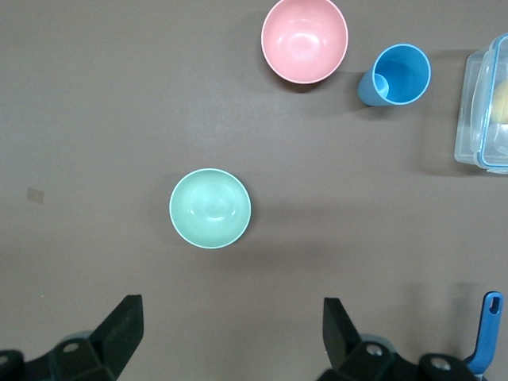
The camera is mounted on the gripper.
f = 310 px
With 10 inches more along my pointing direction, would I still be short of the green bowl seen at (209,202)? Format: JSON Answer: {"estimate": true}
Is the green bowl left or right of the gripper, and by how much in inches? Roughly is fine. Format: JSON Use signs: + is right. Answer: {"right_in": -3}
